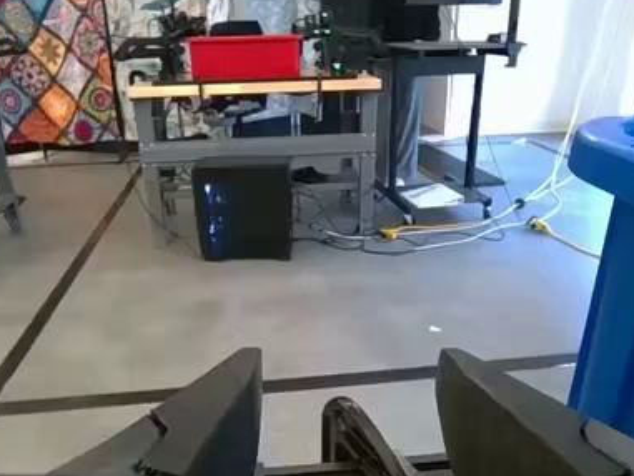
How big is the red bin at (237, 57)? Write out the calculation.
True span ~ 54.8 cm
Edge pixels: (190, 58), (300, 58)
Apparent span = 300 - 190 = 110 px
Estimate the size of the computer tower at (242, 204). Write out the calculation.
True span ~ 50.4 cm
Edge pixels: (241, 158), (244, 256)
Apparent span = sqrt((244 - 241)**2 + (256 - 158)**2) = 98 px
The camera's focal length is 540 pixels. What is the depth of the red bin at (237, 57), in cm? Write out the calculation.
Distance = focal length * true span / apparent span = 540 * 54.8 / 110 = 269.0 cm
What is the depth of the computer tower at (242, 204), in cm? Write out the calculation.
Distance = focal length * true span / apparent span = 540 * 50.4 / 98 = 277.7 cm
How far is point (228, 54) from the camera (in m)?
2.61
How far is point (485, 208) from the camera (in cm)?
331.1
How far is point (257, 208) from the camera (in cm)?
270.3
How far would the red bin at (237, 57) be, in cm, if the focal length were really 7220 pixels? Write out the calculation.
Distance = focal length * true span / apparent span = 7220 * 54.8 / 110 = 3596.9 cm
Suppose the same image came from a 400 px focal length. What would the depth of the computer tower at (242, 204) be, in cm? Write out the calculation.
Distance = focal length * true span / apparent span = 400 * 50.4 / 98 = 205.7 cm
